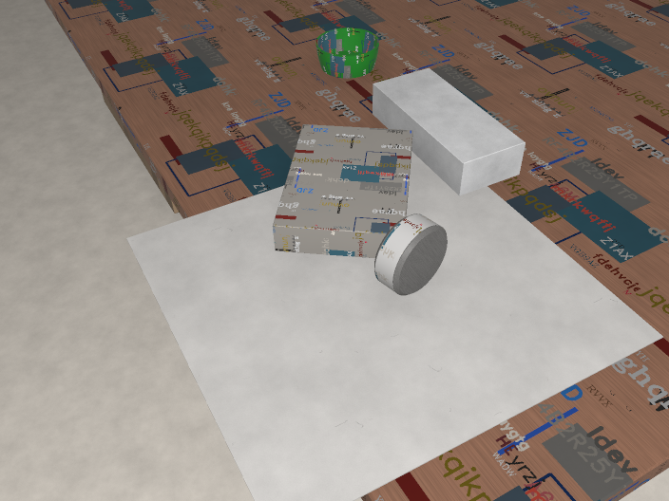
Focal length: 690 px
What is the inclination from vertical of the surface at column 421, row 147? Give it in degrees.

~0 deg

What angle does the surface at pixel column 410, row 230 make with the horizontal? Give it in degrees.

~10 deg

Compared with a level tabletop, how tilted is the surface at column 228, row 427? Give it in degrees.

~0 deg

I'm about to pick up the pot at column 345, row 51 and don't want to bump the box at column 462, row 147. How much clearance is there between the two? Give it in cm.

~10cm

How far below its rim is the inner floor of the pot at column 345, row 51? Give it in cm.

~4cm

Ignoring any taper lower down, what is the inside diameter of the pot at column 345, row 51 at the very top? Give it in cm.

~10cm

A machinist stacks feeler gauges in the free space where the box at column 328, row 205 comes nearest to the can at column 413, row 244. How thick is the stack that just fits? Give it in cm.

~1cm

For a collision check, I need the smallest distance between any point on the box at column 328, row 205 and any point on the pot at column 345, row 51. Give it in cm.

~20cm

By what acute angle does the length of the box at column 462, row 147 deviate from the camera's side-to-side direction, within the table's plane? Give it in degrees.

~63 deg

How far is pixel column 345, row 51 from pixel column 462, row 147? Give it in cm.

~39cm

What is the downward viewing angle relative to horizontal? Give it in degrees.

~43 deg

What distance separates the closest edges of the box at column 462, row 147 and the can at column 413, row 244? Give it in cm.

~13cm

